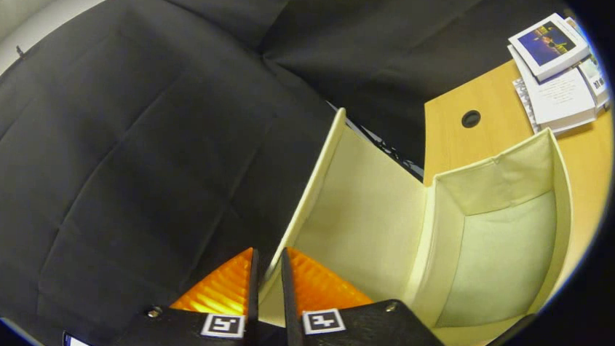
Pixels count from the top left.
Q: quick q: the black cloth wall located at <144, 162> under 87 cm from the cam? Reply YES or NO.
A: YES
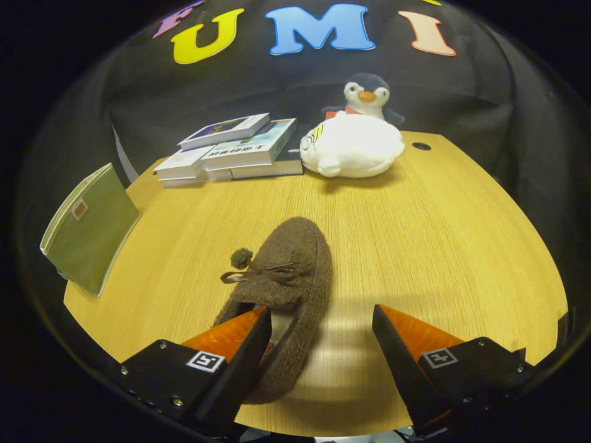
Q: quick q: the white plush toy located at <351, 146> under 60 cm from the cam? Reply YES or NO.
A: YES
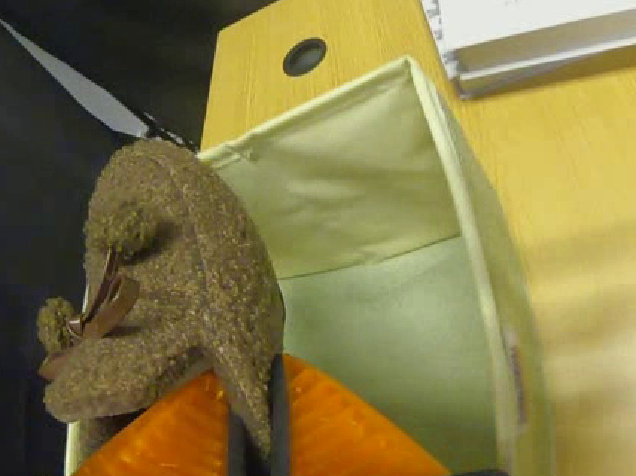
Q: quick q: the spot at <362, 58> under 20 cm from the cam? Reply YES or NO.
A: NO
